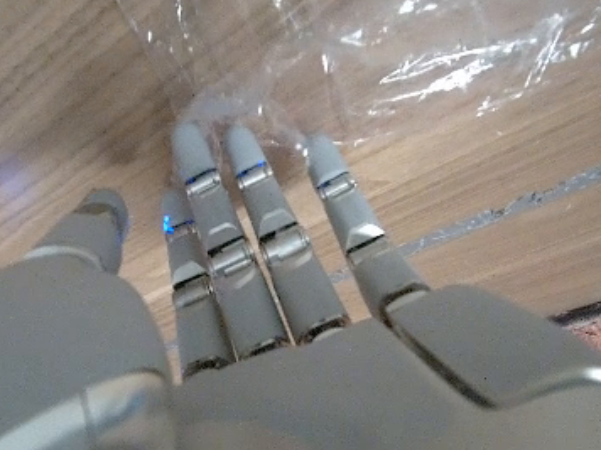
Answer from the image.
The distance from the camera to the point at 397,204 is 0.251 metres.
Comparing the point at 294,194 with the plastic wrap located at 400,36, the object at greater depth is the point at 294,194.
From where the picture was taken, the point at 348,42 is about 0.161 metres away.
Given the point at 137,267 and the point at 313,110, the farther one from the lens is the point at 137,267.
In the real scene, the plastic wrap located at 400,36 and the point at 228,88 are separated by 0.070 metres, point to point.
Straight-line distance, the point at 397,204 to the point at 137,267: 0.168 metres.
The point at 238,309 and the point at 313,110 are 0.103 metres apart.
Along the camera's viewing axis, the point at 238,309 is 0.106 metres out.
